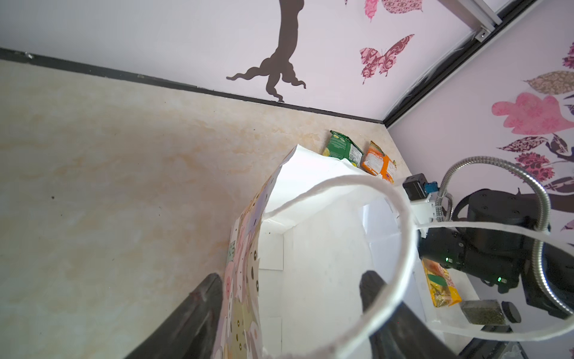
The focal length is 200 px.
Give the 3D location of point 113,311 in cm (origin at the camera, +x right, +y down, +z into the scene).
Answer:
(-23.7, 17.5, 27.0)

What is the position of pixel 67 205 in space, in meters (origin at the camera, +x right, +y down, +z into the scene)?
(-0.333, 0.046, 0.301)

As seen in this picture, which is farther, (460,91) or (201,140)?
(460,91)

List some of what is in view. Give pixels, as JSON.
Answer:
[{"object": "white cord handle", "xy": [405, 236]}]

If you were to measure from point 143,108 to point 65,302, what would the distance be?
33.5 centimetres

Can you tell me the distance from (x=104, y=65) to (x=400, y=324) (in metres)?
0.645

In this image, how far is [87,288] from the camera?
27.0 centimetres

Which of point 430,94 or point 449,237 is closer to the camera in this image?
point 449,237

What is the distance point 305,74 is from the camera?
0.629 meters

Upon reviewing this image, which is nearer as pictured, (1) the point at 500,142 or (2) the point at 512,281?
(2) the point at 512,281

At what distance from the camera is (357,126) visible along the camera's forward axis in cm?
76.9

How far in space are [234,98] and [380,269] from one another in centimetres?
54.7

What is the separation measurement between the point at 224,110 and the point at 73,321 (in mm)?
442

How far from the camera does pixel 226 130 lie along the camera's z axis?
496mm

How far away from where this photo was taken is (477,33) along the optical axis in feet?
2.202

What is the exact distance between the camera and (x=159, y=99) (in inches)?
17.98

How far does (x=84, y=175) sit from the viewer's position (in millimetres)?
328

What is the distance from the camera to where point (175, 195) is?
0.374m
